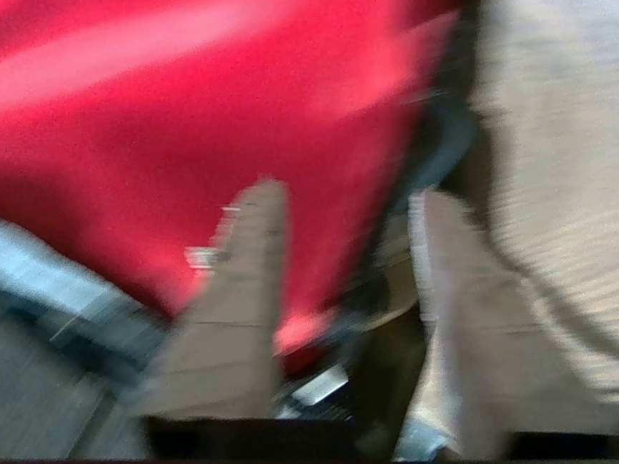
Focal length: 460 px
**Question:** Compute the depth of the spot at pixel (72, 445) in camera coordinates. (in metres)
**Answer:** Around 0.589 m

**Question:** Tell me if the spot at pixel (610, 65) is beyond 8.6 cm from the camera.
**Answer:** Yes

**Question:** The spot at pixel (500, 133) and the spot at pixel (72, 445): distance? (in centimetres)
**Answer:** Around 62.9 cm

